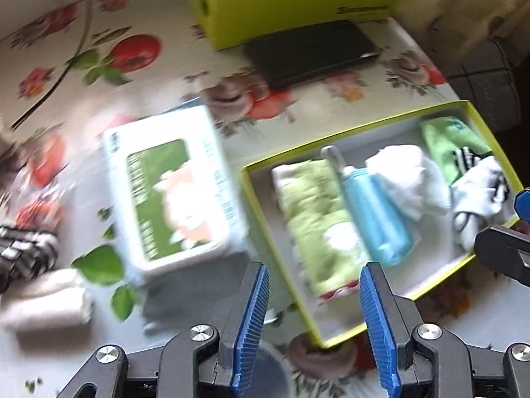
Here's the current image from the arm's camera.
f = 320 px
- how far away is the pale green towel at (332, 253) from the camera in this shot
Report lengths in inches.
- 9.0 inches
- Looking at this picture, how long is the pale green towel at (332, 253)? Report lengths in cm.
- 10.2 centimeters
